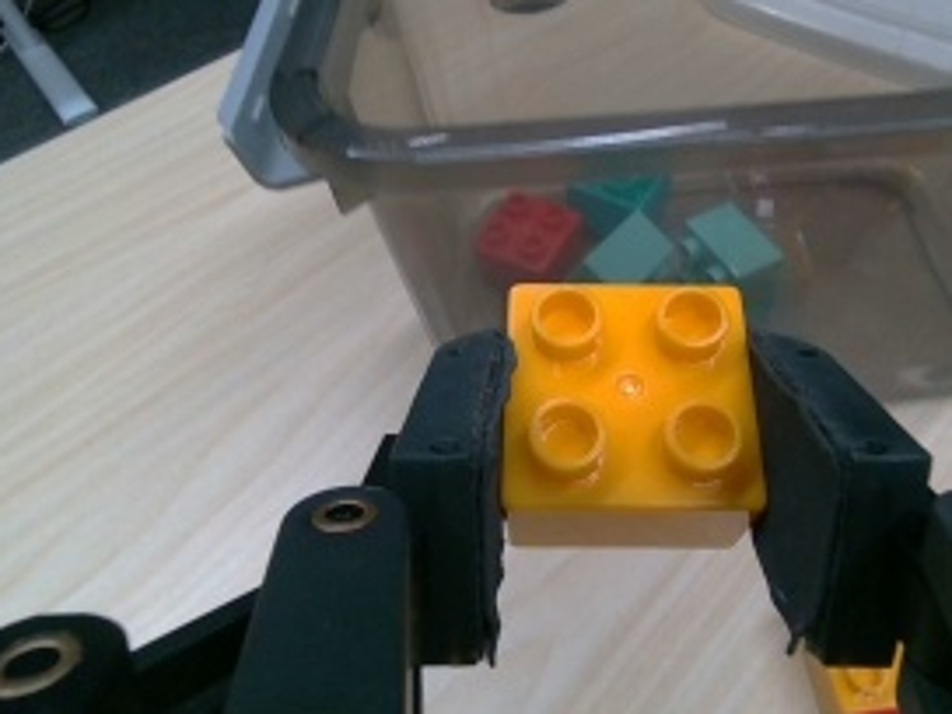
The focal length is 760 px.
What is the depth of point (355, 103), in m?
0.192
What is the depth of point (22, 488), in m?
0.258
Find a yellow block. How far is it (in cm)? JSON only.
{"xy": [628, 418], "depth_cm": 9.8}
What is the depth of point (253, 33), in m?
0.214
